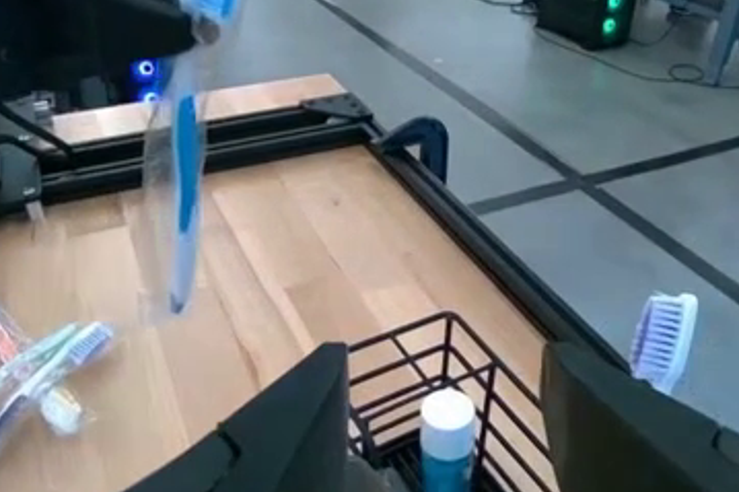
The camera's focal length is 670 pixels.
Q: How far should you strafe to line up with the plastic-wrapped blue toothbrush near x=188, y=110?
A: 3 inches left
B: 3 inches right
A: A
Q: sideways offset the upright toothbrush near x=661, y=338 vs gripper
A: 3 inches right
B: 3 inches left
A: A
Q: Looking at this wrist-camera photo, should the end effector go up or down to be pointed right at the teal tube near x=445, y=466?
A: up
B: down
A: B
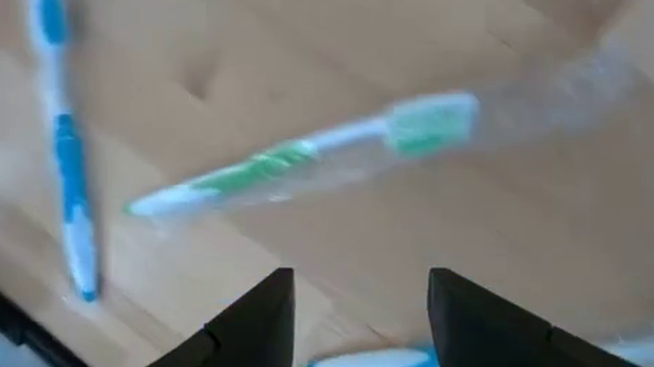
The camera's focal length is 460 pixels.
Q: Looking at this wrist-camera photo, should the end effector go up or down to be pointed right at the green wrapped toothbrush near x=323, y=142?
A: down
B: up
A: B
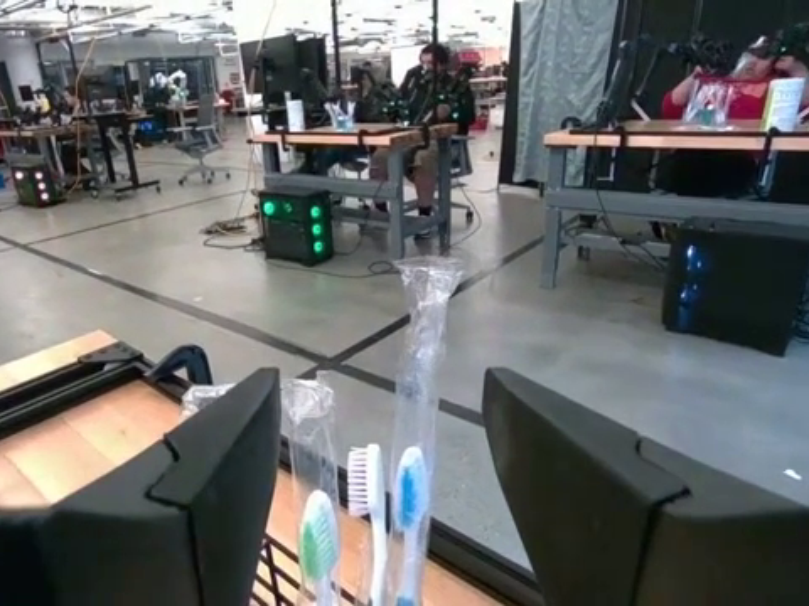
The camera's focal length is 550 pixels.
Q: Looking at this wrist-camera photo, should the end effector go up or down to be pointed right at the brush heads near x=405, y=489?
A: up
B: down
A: B
